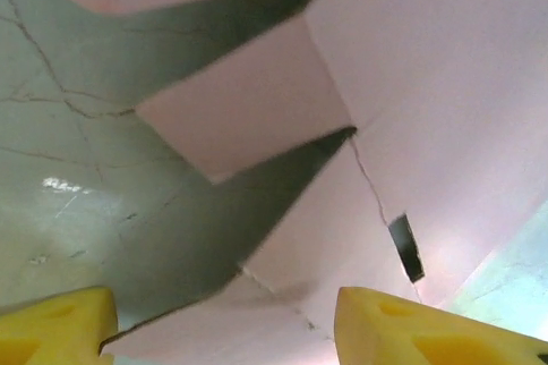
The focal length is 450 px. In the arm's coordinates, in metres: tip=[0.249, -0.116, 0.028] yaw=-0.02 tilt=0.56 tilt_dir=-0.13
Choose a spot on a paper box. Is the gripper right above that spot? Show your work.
Paper box: pixel (410, 40)
Where the gripper would land: (211, 292)
Error right in the picture ≈ 0.051 m
Error up in the picture ≈ 0.048 m
Picture right, in the arm's axes = (cos(yaw), sin(yaw)) = (cos(-0.02), sin(-0.02)) = (1.000, -0.020)
Picture up, in the arm's axes = (-sin(yaw), cos(yaw)) = (0.020, 1.000)
Move = error right × picture right + error up × picture up = 0.051 × (1.000, -0.020) + 0.048 × (0.020, 1.000) = (0.052, 0.047) m
Target = tip + move = (0.249, -0.116) + (0.052, 0.047) = (0.301, -0.069) m
Distance to move = √(0.052² + 0.047²) = 0.070 m
Lined up (within 0.02 m)? 0.070 ≥ 0.02, so no
